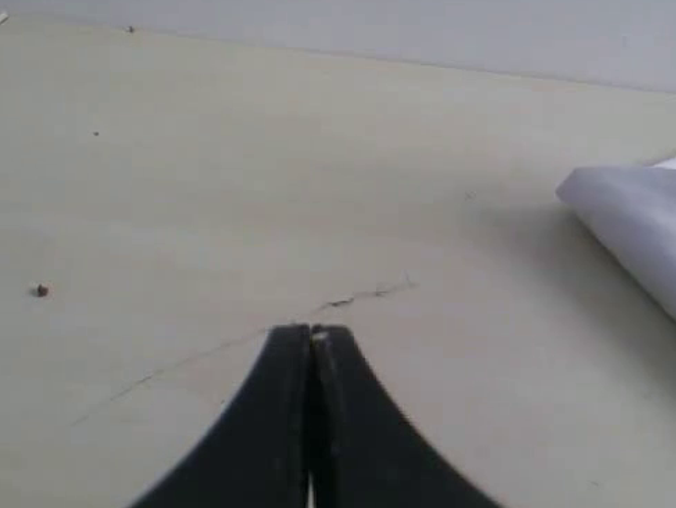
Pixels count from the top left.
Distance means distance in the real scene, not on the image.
Q1. Measure the spot at (422, 397) to the spot at (28, 203), straight line. Tell me briefly.
A1. 272 mm or so.

Q2. Which has the lower depth value, the spot at (181, 2) or the spot at (28, 203)? Tell me briefly.
A2. The spot at (28, 203) is the nearer one.

Q3. the depth at the spot at (422, 397)? Tell me briefly.
A3. It's about 345 mm away.

